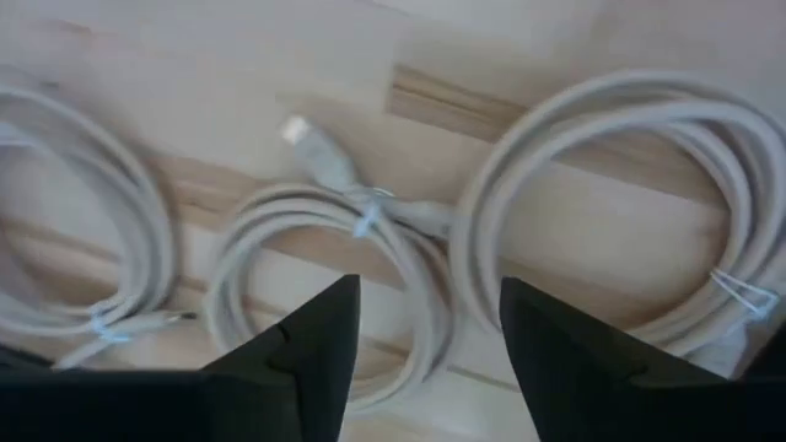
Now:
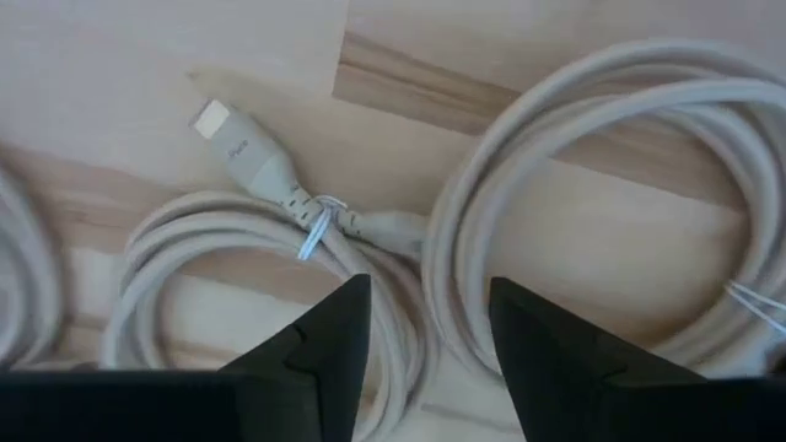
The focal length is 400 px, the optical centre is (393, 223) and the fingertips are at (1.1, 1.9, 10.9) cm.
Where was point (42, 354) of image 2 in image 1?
[159, 306]
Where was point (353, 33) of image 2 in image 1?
[404, 66]
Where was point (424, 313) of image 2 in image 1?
[451, 286]
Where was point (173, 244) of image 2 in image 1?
[258, 224]
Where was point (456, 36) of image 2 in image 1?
[481, 66]
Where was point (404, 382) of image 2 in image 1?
[433, 346]
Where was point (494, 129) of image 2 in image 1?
[506, 138]
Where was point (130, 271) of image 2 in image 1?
[225, 246]
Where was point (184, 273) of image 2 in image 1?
[266, 247]
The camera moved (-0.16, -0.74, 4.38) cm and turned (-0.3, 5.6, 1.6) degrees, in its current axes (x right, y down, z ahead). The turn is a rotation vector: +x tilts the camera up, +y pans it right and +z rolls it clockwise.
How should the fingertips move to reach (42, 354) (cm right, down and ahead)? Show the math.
Match in image 1: (159, 306)
Lens distortion: small
With the camera's turn undone = (159, 306) rotated by (0.3, -5.6, -1.6) degrees = (106, 317)
Disparity in x = 106 - 42 = 64 px
Pixels from centre = 106 - 393 = -287 px
Depth = (focal length * move right - pixels from centre * move ahead) / disparity = (400 * (-0.16) - (-287) * 4.38) / 64 = (-64 - (-1257.06)) / 64 = 1193.06 / 64 = 18.6 cm
Right of the camera ~ -16.5 cm
Down from the camera ~ 6.1 cm
From the fingertips = (right, down, depth) - fingertips = (-16.5, 6.1, 18.6) - (1.1, 1.9, 10.9) = (-17.6, 4.2, 7.7) cm
Between the fingers? no
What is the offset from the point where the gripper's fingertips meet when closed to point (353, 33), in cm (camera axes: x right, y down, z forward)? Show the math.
Match in image 1: (404, 66)
Lens distortion: small
With the camera's turn undone = (404, 66) rotated by (0.3, -5.6, -1.6) degrees = (360, 63)
Disparity in y = 63 - 33 = 30 px
Pixels from centre = 63 - 223 = -160 px
Depth = (focal length * move down - pixels from centre * move ahead) / disparity = (400 * (-0.74) - (-160) * 4.38) / 30 = (-296 - (-700.8)) / 30 = 404.8 / 30 = 13.5 cm
Right of the camera = (x - centre x) * depth / focal length = (353 - 393) * 13.5 / 400 = -1.4 cm
Down from the camera = (y - centre y) * depth / focal length = (33 - 223) * 13.5 / 400 = -6.4 cm
From the fingertips = (right, down, depth) - fingertips = (-1.4, -6.4, 13.5) - (1.1, 1.9, 10.9) = (-2.5, -8.3, 2.6) cm
Between the fingers? no
